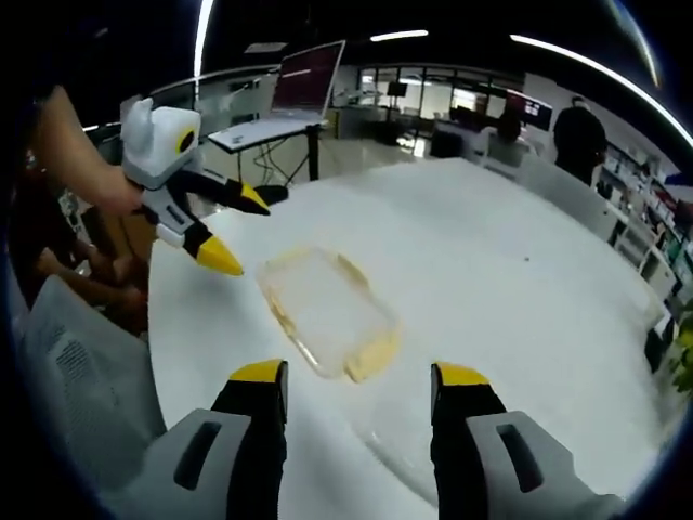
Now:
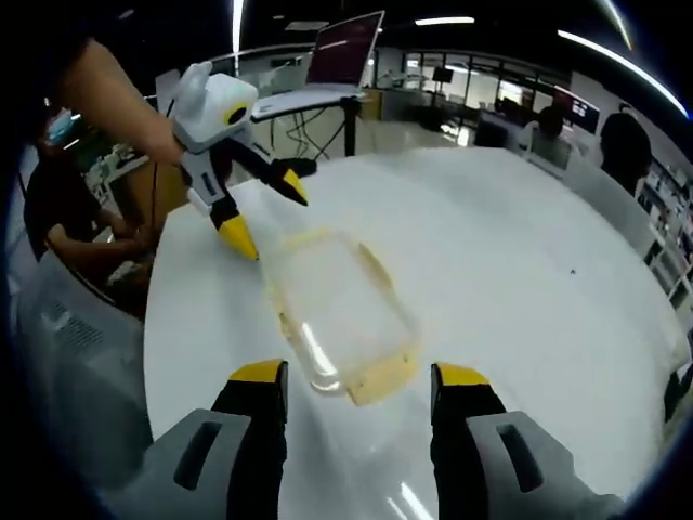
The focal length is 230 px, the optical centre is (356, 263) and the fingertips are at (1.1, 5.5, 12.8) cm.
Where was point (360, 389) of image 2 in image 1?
[353, 373]
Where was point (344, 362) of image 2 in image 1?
[337, 354]
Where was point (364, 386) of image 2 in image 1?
[356, 370]
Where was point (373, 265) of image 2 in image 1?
[351, 272]
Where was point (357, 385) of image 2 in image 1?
[350, 370]
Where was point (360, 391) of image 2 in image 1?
[353, 375]
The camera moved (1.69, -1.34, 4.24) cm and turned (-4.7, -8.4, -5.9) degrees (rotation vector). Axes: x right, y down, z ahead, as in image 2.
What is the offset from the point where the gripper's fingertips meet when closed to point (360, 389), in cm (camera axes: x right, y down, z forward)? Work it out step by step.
Same point in image 1: (353, 373)
Lens distortion: too large to triangulate
Depth by eye ≈ 15.8 cm
Right of the camera ≈ 0.2 cm
Down from the camera ≈ 9.7 cm
From the fingertips = (right, down, depth) - fingertips = (0.2, 9.7, 15.8) - (1.1, 5.5, 12.8) = (-0.9, 4.2, 3.0) cm
Would closing now pinch that exact spot? no
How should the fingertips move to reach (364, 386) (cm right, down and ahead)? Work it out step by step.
Same point in image 1: (356, 370)
Lens distortion: too large to triangulate
Depth by eye ≈ 16.0 cm
Right of the camera ≈ 0.6 cm
Down from the camera ≈ 9.5 cm
From the fingertips = (right, down, depth) - fingertips = (0.6, 9.5, 16.0) - (1.1, 5.5, 12.8) = (-0.5, 4.0, 3.2) cm
Would closing now pinch that exact spot? no
